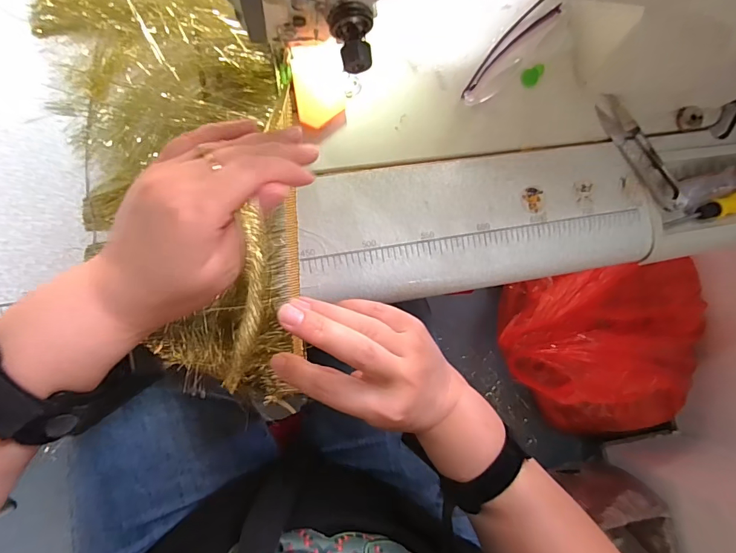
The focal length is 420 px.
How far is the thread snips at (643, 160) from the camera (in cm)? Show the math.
Edges: (600, 97), (678, 208)
Real size ~ 12.4 cm
Apparent size = sqrt((678 - 600)**2 + (208 - 97)**2) = 136 px
Distance = focal length * real size / apparent size = 420 * 12.4 / 136 = 38.3 cm
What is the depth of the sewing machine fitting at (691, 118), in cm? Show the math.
Edges: (675, 118), (703, 118)
Real size ~ 2.7 cm
Apparent size = 703 - 675 = 28 px
Distance = focal length * real size / apparent size = 420 * 2.7 / 28 = 40.5 cm
